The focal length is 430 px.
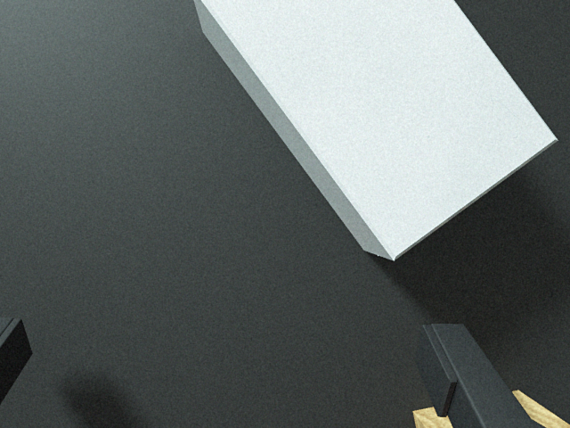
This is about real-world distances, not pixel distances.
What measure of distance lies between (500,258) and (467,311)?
18 mm

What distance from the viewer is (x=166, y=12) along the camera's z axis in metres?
0.12

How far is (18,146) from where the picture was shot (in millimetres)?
116

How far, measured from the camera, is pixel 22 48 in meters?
0.12

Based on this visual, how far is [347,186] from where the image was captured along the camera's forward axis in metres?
0.10

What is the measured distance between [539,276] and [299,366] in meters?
0.07

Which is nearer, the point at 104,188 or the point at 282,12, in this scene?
the point at 282,12

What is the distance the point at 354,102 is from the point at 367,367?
0.07 meters

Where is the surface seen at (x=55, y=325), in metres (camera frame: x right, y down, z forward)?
(-0.065, 0.032, 0.117)

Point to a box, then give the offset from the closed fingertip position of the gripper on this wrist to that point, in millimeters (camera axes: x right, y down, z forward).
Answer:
[381,106], offset (37, -55, -11)

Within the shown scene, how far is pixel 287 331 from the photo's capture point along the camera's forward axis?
0.399ft

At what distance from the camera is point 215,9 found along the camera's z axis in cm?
9.3

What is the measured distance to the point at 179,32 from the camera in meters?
0.12

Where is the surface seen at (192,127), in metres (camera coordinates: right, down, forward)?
(-0.026, -0.024, 0.119)

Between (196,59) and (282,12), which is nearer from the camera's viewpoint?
(282,12)

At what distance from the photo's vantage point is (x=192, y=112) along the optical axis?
11.9 cm

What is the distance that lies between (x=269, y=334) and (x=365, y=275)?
3.2 cm
